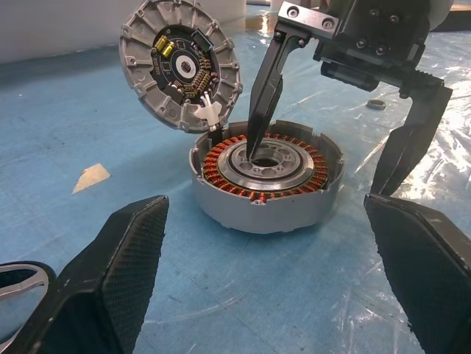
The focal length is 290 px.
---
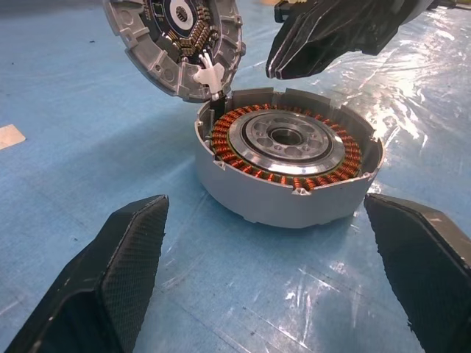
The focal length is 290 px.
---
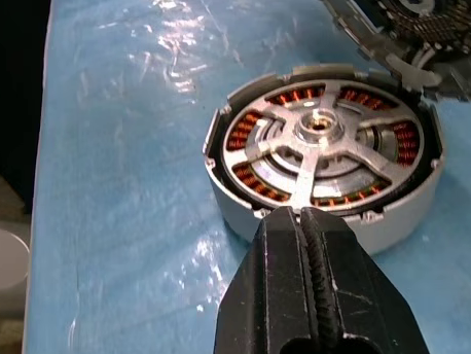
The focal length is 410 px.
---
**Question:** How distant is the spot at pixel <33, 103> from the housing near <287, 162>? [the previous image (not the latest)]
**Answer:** 0.208 metres.

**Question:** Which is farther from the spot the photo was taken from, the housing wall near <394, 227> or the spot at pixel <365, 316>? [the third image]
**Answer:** The housing wall near <394, 227>.

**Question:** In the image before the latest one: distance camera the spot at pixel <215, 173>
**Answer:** 0.125 metres.

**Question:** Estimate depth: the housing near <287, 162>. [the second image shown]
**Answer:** 0.128 metres.

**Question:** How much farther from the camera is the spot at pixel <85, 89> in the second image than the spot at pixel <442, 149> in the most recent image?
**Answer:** 0.096 metres.

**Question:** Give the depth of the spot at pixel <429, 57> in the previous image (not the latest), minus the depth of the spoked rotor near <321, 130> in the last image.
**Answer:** 0.242 metres.

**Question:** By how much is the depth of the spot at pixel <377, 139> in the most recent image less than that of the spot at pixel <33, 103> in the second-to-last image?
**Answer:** 0.061 metres.

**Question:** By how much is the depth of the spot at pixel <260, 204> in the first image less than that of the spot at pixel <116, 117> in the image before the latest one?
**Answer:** 0.069 metres.

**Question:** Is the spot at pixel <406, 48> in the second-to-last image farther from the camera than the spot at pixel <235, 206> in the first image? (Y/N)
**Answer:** Y.

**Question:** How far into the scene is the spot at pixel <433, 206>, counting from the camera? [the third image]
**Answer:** 0.177 metres.

